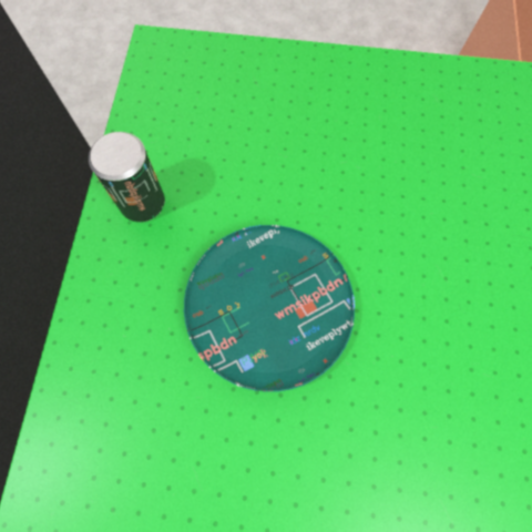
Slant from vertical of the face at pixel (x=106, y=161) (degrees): 90
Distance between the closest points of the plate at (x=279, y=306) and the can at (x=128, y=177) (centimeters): 9
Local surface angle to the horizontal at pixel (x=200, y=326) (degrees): 21
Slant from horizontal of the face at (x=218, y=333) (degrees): 0
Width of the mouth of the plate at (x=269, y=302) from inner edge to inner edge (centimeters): 21
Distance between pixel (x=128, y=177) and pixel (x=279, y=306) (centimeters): 24
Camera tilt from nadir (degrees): 19
